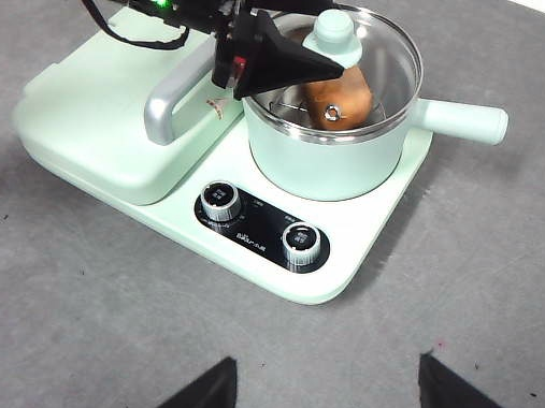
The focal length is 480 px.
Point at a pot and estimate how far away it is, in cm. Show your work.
Position in the image: (314, 163)
Endpoints: (295, 194), (421, 72)
Size in the image = sqrt((421 - 295)**2 + (194 - 72)**2) = 175 px
Real size ~ 15.2 cm
Depth = focal length * real size / size in the image = 480 * 15.2 / 175 = 41.7 cm
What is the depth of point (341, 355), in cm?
44.0
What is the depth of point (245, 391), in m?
0.421
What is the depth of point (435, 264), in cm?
48.9
